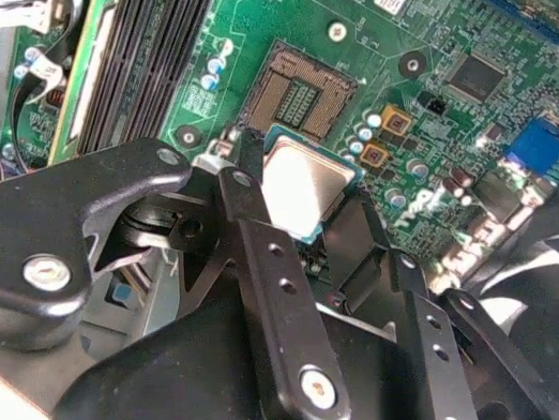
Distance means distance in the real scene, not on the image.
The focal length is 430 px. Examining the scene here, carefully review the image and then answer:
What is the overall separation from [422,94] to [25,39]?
17.3cm

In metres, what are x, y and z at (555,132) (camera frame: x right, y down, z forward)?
(0.130, -0.037, 0.201)

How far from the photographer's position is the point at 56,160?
0.167 meters

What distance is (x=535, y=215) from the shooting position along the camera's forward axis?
0.167 meters

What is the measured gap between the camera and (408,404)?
0.077m

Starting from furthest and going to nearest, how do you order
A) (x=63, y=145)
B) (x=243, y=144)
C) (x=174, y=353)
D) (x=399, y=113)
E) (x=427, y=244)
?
(x=427, y=244) → (x=399, y=113) → (x=63, y=145) → (x=243, y=144) → (x=174, y=353)

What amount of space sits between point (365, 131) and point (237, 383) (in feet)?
0.492

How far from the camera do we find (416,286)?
0.112m

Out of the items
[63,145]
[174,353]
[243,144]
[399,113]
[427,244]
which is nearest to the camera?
[174,353]

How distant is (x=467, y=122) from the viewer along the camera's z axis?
20.2 centimetres

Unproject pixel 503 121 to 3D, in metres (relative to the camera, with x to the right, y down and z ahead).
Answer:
(0.107, -0.042, 0.202)

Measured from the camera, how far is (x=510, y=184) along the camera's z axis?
215 millimetres

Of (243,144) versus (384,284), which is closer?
(384,284)

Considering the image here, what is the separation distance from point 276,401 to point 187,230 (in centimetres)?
5.8

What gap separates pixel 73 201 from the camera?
0.254 feet

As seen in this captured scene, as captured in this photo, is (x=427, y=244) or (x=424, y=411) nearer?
(x=424, y=411)

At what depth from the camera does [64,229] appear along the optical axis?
2.79 inches

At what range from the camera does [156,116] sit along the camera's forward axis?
0.626ft

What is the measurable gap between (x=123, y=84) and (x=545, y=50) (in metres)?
0.183

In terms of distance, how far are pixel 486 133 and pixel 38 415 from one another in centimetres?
20.9

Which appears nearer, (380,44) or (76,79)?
(76,79)

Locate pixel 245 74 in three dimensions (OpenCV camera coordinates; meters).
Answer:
(-0.015, -0.059, 0.185)

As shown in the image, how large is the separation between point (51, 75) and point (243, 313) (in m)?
0.145
